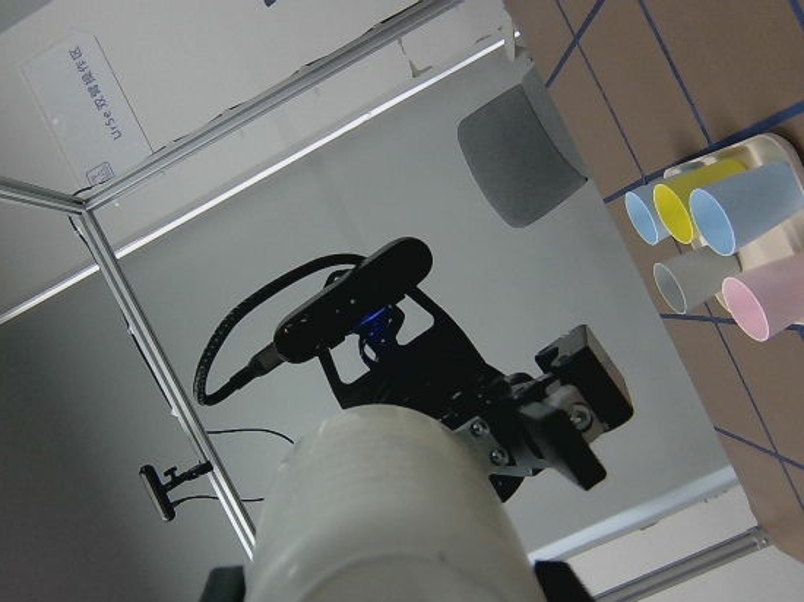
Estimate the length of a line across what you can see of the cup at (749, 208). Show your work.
True size ≈ 6.2 cm
Edges: (734, 177), (762, 233)
Apparent size = √((762 − 734)² + (233 − 177)²) = 63 px
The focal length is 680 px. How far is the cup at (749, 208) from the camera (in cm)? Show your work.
Distance = focal length × true size / apparent size = 680 × 6.2 / 63 = 66.9 cm
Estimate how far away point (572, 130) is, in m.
1.24
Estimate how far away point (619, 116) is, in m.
1.01
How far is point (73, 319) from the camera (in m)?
2.53
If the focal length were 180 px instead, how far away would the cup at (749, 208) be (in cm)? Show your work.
Distance = focal length × true size / apparent size = 180 × 6.2 / 63 = 17.7 cm
